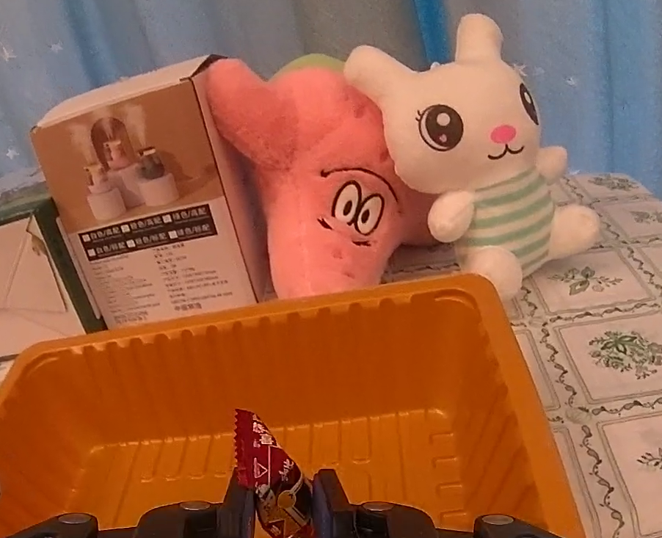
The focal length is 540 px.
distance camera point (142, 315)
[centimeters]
42.4 cm
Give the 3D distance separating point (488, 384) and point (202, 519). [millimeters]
160 mm
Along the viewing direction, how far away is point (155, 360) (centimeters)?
28.1 cm
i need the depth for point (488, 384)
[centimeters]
22.1 cm
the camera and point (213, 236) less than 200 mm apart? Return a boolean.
false
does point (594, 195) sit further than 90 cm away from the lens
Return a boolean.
false
